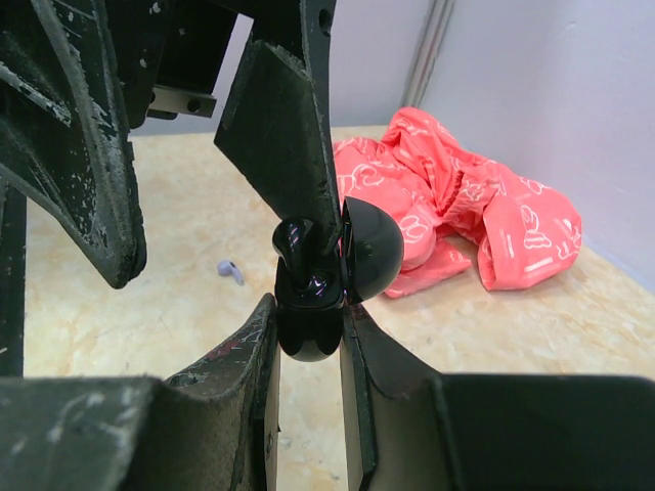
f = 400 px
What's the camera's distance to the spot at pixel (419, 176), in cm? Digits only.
53.0
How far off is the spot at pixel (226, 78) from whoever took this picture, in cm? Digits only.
66.6
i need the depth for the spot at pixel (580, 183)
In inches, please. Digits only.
24.0
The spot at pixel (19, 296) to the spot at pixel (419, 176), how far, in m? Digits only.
0.456
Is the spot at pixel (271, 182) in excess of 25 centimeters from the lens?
No.
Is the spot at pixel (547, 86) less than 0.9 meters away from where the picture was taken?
Yes.
